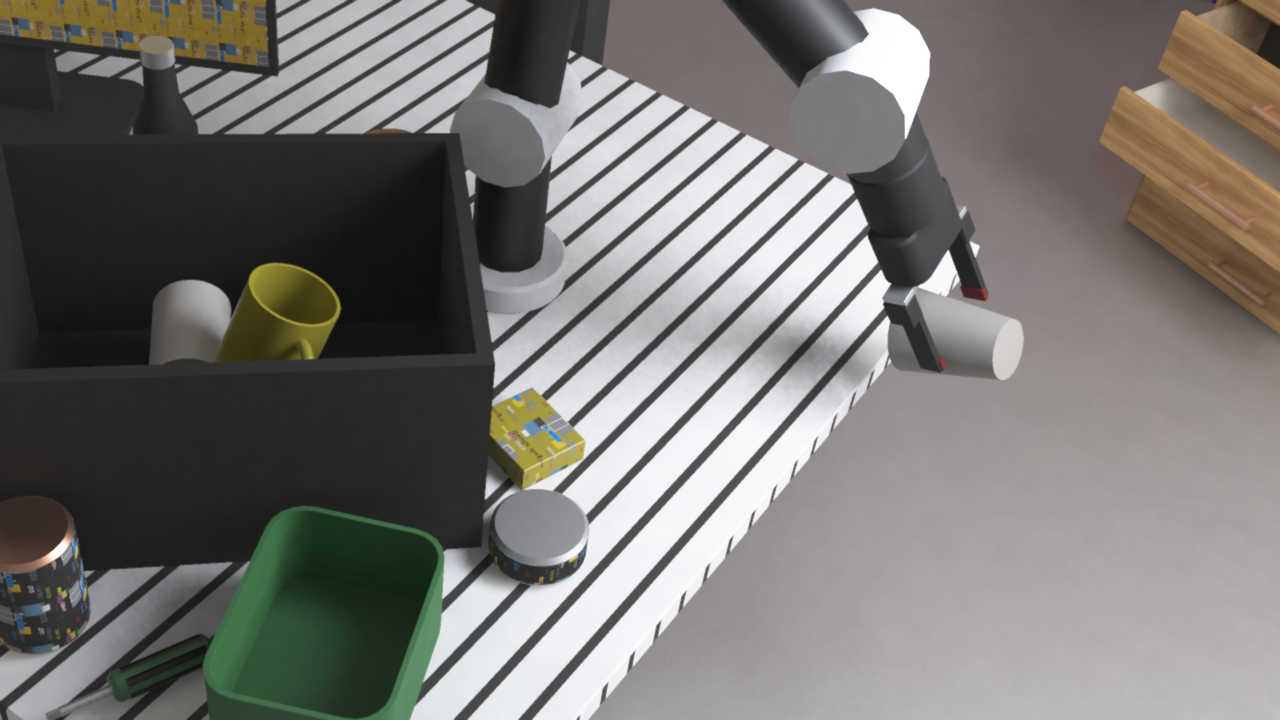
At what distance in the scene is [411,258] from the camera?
147.7cm

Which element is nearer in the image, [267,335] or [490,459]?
[267,335]

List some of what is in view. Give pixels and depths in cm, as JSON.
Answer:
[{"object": "box", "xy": [532, 439], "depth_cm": 140.5}, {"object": "cup", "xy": [961, 339], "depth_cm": 143.3}]

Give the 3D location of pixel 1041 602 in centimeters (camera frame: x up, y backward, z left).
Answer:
(-33.8, -217.0, -56.0)

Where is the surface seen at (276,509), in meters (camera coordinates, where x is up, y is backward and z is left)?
(-0.121, -1.263, 0.295)

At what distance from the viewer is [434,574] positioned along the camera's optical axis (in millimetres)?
1206

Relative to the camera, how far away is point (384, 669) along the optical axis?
4.060 ft

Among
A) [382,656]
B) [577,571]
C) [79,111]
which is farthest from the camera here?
[79,111]

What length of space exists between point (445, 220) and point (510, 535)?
12.04 inches

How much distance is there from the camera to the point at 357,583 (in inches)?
50.83

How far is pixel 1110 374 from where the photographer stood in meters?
2.54

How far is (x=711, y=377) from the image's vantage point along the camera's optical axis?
153.0 centimetres

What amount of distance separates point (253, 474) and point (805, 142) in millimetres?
514

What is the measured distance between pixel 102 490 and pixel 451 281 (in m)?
0.35

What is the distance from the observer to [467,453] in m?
1.26

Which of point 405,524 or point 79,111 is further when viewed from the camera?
point 79,111

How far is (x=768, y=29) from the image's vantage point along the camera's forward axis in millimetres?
1234

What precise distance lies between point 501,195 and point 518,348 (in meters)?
0.15
